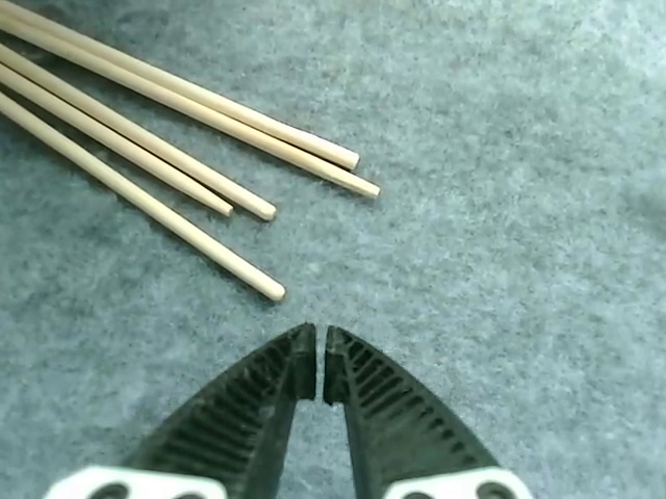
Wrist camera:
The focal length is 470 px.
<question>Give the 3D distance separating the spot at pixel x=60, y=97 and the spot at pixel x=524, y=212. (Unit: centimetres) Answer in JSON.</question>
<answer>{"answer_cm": 17.0}</answer>
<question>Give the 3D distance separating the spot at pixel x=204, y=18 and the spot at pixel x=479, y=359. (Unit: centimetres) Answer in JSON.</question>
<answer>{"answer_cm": 16.1}</answer>
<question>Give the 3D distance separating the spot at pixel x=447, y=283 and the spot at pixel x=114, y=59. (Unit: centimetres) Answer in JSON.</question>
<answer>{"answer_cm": 14.2}</answer>
